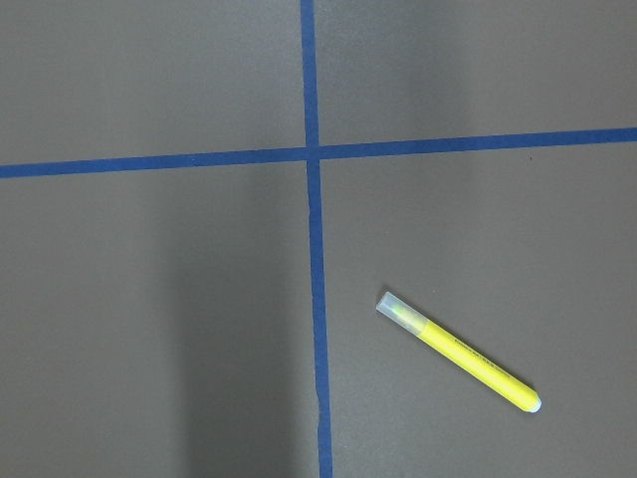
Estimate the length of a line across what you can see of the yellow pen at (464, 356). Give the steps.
True size ~ 13.5 cm
Edges: (381, 299), (539, 407)
Apparent size = sqrt((539 - 381)**2 + (407 - 299)**2) = 191 px
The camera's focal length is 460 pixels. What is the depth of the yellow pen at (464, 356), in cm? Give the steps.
Distance from the camera = focal length * true size / apparent size = 460 * 13.5 / 191 = 32.5 cm
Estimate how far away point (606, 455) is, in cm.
33.3
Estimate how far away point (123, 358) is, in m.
0.358
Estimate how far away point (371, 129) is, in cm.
34.4
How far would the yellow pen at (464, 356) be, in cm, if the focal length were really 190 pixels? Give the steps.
Distance from the camera = focal length * true size / apparent size = 190 * 13.5 / 191 = 13.4 cm
